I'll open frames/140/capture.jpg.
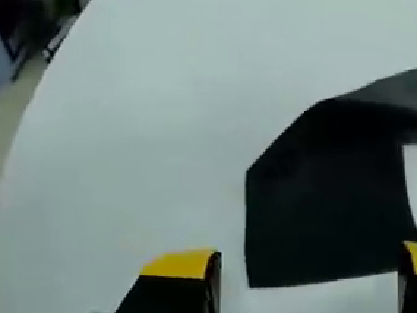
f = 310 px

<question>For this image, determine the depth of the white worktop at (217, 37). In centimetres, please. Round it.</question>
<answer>Its depth is about 27 centimetres.</answer>
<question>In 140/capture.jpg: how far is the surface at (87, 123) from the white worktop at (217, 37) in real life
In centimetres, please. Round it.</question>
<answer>roughly 14 centimetres</answer>
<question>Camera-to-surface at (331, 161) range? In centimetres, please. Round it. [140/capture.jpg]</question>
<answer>Somewhere near 17 centimetres.</answer>
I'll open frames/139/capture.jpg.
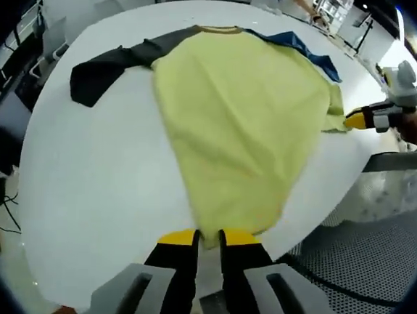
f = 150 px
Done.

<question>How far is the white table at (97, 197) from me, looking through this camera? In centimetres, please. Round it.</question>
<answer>The depth is 12 centimetres.</answer>
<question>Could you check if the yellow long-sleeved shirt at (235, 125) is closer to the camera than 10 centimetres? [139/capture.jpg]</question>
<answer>no</answer>
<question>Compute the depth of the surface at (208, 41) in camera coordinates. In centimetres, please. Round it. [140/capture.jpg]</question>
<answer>Maybe 27 centimetres.</answer>
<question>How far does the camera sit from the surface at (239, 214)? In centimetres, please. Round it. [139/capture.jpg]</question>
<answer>The depth is 13 centimetres.</answer>
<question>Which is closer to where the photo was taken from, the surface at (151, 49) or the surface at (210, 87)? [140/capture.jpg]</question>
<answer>Closer: the surface at (210, 87)</answer>
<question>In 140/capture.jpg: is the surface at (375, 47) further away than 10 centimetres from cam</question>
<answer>yes</answer>
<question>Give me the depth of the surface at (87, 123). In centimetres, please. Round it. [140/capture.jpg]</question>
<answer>It's about 23 centimetres away.</answer>
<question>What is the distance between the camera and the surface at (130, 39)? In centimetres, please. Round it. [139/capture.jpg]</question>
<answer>About 26 centimetres.</answer>
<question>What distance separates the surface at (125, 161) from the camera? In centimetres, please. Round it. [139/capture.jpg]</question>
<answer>It's 14 centimetres away.</answer>
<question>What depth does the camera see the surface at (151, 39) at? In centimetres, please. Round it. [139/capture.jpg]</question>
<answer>About 26 centimetres from the camera.</answer>
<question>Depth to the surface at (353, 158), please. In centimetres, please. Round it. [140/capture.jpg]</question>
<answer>The surface at (353, 158) sits about 17 centimetres away.</answer>
